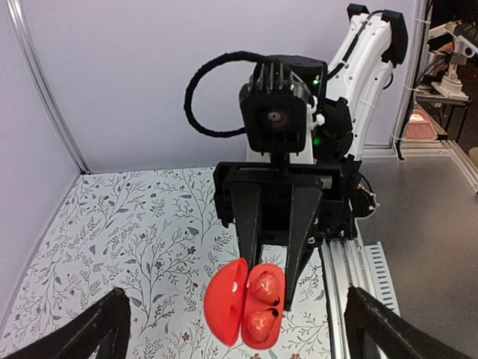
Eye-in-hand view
tcp to the red hinged charging case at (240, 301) along the approach axis, how far -> 18 mm
